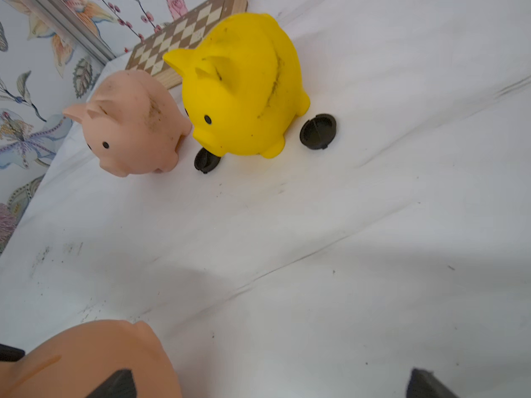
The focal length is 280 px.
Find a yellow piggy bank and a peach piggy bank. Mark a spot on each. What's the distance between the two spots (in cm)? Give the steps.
Yellow piggy bank: at (245, 97), depth ≈ 21.9 cm
Peach piggy bank: at (136, 126), depth ≈ 30.6 cm
Difference across the image ≈ 12.6 cm
Depth difference = 30.6 - 21.9 = 8.7 cm
Distance = √(difference across the image² + depth difference²) = √(12.6² + 8.7²) = 15.3 cm
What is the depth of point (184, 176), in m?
0.349
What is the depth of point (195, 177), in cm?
33.7
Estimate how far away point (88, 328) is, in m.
0.159
